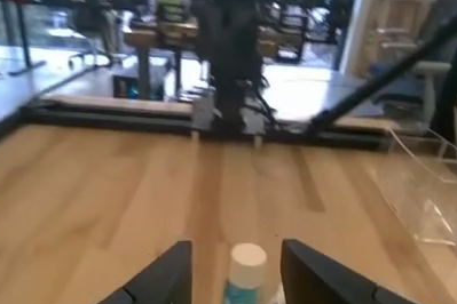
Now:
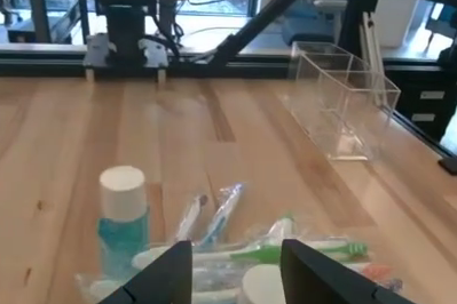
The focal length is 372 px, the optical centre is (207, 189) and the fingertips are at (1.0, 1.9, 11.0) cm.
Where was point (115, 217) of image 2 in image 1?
[237, 283]
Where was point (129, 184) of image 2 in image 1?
[255, 260]
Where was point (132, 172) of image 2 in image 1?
[254, 247]
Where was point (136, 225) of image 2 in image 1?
[254, 292]
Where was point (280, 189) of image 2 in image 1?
[366, 264]
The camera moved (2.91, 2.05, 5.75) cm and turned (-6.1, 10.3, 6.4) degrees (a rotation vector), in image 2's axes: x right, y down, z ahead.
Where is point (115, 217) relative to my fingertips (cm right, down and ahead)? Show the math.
In image 1: (237, 283)
Lens distortion: small
Without the rotation = (237, 283) rotated by (6.1, -10.3, -6.4) degrees = (178, 242)
Shift in x = 178 − 115 = 63 px
Pixels from centre = 178 − 207 = -29 px
Depth = (focal length × move right − pixels from centre × move ahead) / shift = (372 × 2.91 − (-29) × 5.75) / 63 = (1082.52 − (-166.75)) / 63 = 1249.27 / 63 = 19.8 cm
Right of the camera = (x − centre x) × depth / focal length = (115 − 207) × 19.8 / 372 = -4.9 cm
Down from the camera = (y − centre y) × depth / focal length = (217 − 189) × 19.8 / 372 = 1.5 cm
From the fingertips = (right, down, depth) − fingertips = (-4.9, 1.5, 19.8) − (1.0, 1.9, 11.0) = (-5.9, -0.4, 8.8) cm
Is that point where the fingertips would close? no
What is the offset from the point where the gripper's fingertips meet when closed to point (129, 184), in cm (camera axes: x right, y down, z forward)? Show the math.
In image 1: (255, 260)
Lens distortion: small
Without the rotation = (255, 260) rotated by (6.1, -10.3, -6.4) degrees = (193, 217)
Shift in x = 193 − 129 = 64 px
Pixels from centre = 193 − 207 = -14 px
Depth = (focal length × move right − pixels from centre × move ahead) / shift = (372 × 2.91 − (-14) × 5.75) / 64 = (1082.52 − (-80.5)) / 64 = 1163.02 / 64 = 18.2 cm
Right of the camera = (x − centre x) × depth / focal length = (129 − 207) × 18.2 / 372 = -3.8 cm
Down from the camera = (y − centre y) × depth / focal length = (184 − 189) × 18.2 / 372 = -0.2 cm
From the fingertips = (right, down, depth) − fingertips = (-3.8, -0.2, 18.2) − (1.0, 1.9, 11.0) = (-4.8, -2.1, 7.2) cm
Is that point where the fingertips would close? no
